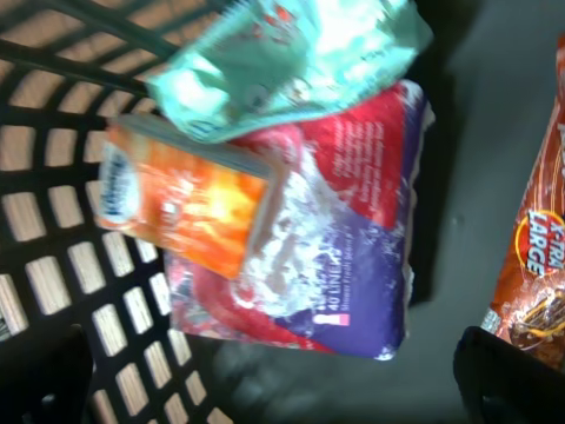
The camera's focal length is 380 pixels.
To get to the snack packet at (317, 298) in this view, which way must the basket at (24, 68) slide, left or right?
right
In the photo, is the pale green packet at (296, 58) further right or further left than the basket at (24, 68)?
right
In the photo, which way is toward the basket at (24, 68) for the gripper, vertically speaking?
up
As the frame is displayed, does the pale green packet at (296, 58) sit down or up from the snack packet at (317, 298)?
up
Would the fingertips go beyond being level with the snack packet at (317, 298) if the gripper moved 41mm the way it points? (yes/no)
no
